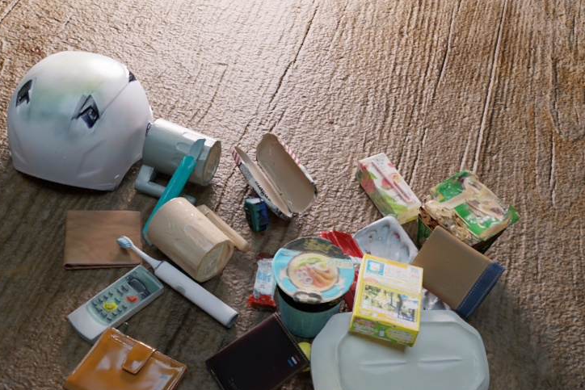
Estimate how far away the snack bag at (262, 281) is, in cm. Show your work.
Edges: (270, 255), (257, 309)
Real span ≈ 8.2 cm
Span in the image = sqrt((270 - 257)^2 + (309 - 255)^2) = 56 px
Focal length ≈ 740 px
Distance from the camera = focal length * real span / span in the image = 740 * 8.2 / 56 = 108.4 cm
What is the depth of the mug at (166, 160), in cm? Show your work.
Edges: (142, 148), (215, 173)
Real span ≈ 12.2 cm
Span in the image = sqrt((215 - 142)^2 + (173 - 148)^2) = 77 px
Distance from the camera = focal length * real span / span in the image = 740 * 12.2 / 77 = 117.2 cm
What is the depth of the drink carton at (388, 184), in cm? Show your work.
Edges: (364, 158), (410, 221)
Real span ≈ 12.7 cm
Span in the image = sqrt((410 - 364)^2 + (221 - 158)^2) = 78 px
Distance from the camera = focal length * real span / span in the image = 740 * 12.7 / 78 = 120.5 cm
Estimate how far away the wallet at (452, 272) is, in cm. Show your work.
Edges: (421, 246), (487, 294)
Real span ≈ 11.6 cm
Span in the image = sqrt((487 - 421)^2 + (294 - 246)^2) = 82 px
Distance from the camera = focal length * real span / span in the image = 740 * 11.6 / 82 = 104.7 cm
